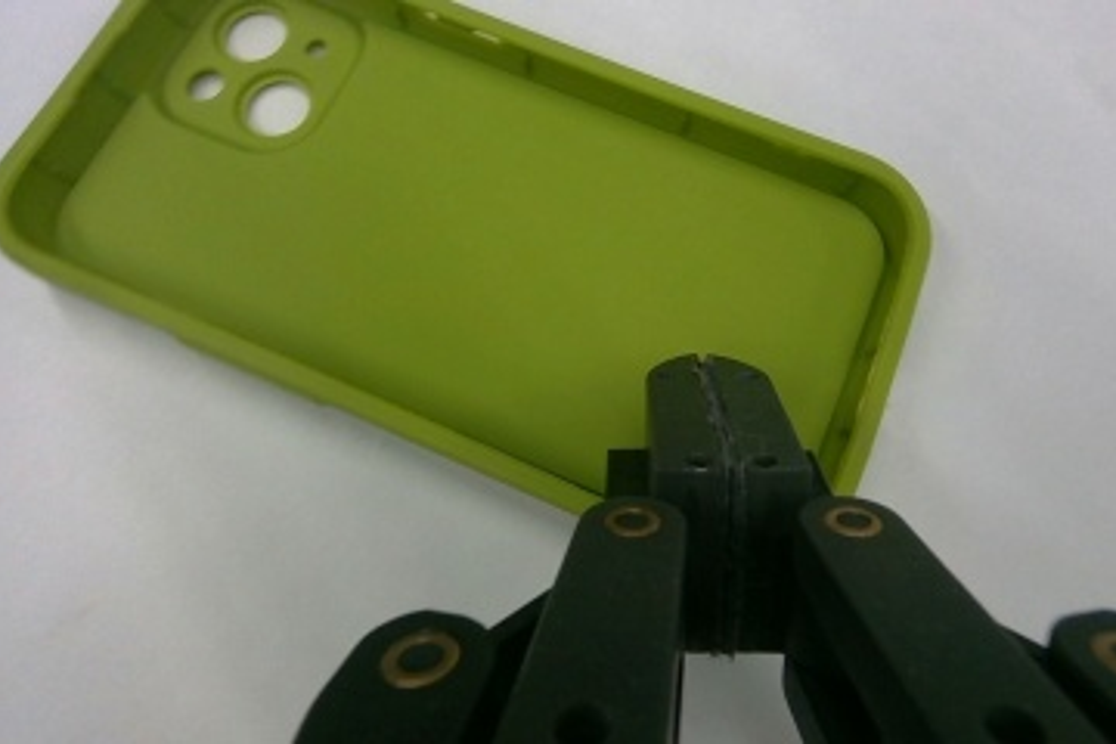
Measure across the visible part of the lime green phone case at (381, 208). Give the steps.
Real span ≈ 16.3 cm
Edges: (59, 90), (885, 394)
Span in pixels = sqrt((885 - 59)^2 + (394 - 90)^2) = 880 px
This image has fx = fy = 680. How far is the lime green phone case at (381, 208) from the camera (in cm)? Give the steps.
Distance = focal length * real span / span in pixels = 680 * 16.3 / 880 = 12.6 cm
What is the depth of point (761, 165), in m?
0.13
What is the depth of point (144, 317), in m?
0.12
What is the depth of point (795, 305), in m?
0.12
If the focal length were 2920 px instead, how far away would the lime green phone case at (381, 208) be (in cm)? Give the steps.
Distance = focal length * real span / span in pixels = 2920 * 16.3 / 880 = 54.1 cm
